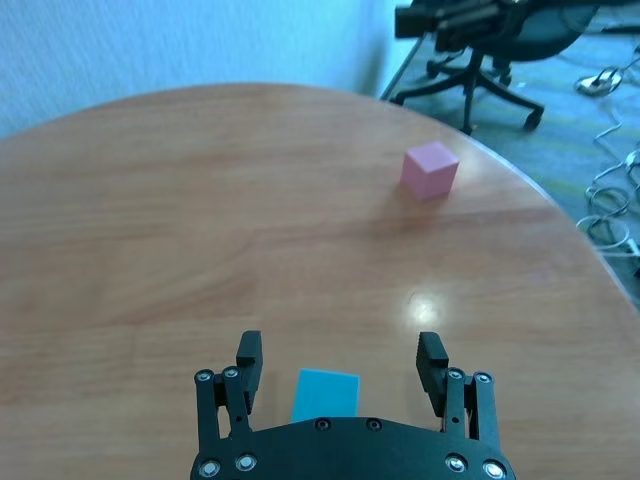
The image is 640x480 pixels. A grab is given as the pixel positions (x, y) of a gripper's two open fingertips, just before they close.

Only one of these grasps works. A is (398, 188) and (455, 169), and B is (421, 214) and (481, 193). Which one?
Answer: A

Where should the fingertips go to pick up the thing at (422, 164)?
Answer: [[389, 192], [461, 163]]

